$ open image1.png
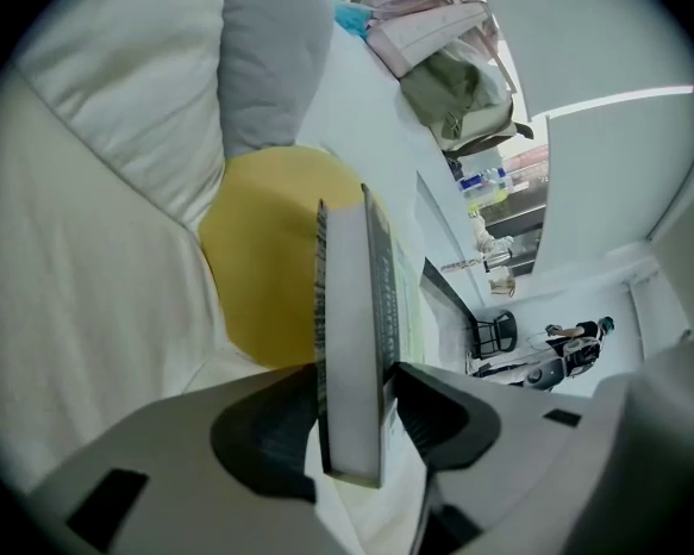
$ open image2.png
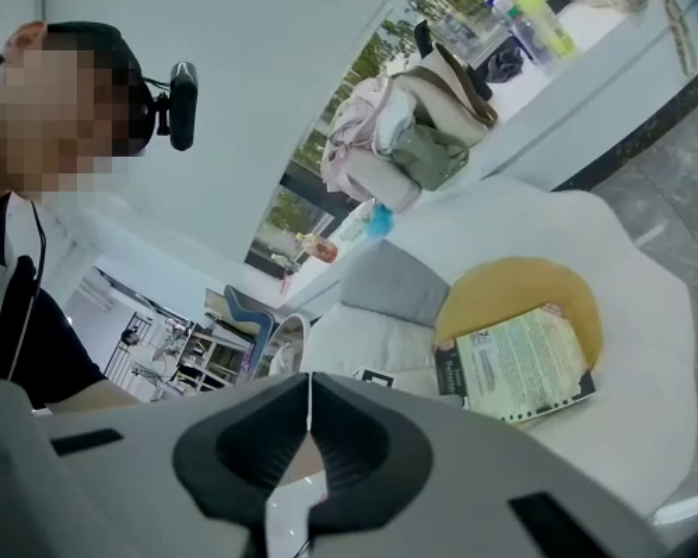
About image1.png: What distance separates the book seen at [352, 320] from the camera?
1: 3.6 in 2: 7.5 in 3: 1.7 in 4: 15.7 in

1

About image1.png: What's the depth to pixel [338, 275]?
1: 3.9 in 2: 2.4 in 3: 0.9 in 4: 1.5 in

1

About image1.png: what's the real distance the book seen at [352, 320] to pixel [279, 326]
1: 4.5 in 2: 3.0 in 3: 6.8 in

1

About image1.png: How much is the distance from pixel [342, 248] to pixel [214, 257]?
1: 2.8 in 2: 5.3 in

2

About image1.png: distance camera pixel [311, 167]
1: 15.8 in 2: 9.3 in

2

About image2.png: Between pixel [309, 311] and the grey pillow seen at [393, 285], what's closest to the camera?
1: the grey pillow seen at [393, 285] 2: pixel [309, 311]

1

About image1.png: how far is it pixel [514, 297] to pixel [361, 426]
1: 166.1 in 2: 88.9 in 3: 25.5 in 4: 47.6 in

2

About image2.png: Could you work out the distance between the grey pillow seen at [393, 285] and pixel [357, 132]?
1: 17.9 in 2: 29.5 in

1

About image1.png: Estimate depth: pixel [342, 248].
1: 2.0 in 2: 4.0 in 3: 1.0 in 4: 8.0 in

2

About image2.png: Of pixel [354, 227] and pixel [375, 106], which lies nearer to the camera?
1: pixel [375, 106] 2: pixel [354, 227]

1

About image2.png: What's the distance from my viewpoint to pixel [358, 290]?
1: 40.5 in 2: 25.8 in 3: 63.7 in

2

